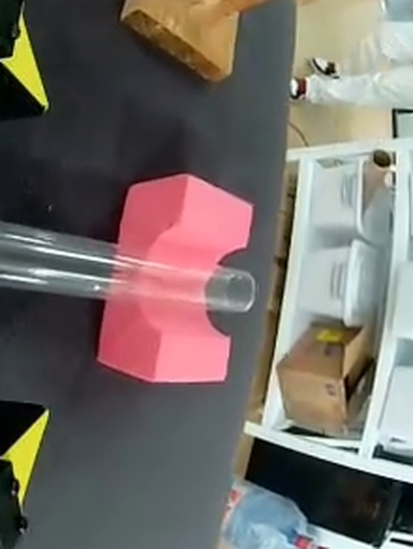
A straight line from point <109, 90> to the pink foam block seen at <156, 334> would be 4 inches long.
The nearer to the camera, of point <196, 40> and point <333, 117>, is point <196, 40>.
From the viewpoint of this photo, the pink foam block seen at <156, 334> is 6 inches away.
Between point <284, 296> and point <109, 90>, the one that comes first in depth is point <109, 90>.
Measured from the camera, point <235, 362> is 10 inches away.
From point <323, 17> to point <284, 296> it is 72 inches.
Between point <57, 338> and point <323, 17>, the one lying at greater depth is point <323, 17>.
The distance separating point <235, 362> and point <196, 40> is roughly 7 inches.
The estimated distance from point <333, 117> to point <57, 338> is 91 inches.
